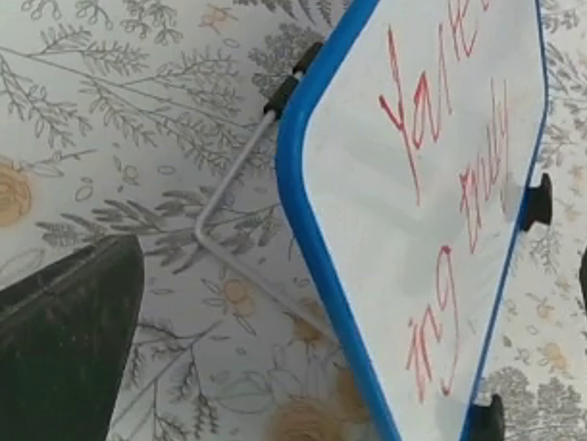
**Question:** How far is the point at <218, 153> from where the picture was taken? Use a full sentence.
**Answer:** Relative to the camera, the point at <218, 153> sits at a depth of 35.9 cm.

**Question:** Camera-to-point at <110, 166> range? Use a full sentence.
**Answer:** The camera is separated from the point at <110, 166> by 32.7 cm.

**Question:** Estimate the real-world distance between the point at <218, 153> and the point at <241, 260>. Use a full sentence.
**Answer:** Measured point to point, the point at <218, 153> and the point at <241, 260> are 5.4 cm apart.

**Question:** Give the 3D distance separating the point at <420, 270> and the point at <303, 155>. Use a full sentence.
**Answer:** The estimated distance from the point at <303, 155> to the point at <420, 270> is 10.4 cm.

**Question:** Please tell me the depth of the point at <241, 260> as seen from the camera. Use a full sentence.
**Answer:** The z-distance from the camera to the point at <241, 260> is 34.2 cm.

**Question:** What's the z-distance of the point at <420, 270> from the camera? Use a full sentence.
**Answer:** Relative to the camera, the point at <420, 270> sits at a depth of 27.5 cm.

**Question:** how far away is the point at <303, 155> from the camera in this shot
Use a full sentence.
**Answer:** The range from the camera to the point at <303, 155> is 18.7 cm.

**Question:** Distance of the point at <129, 93> from the lens? Use a full sentence.
**Answer:** By my estimate, the point at <129, 93> is 34.6 cm from the camera.

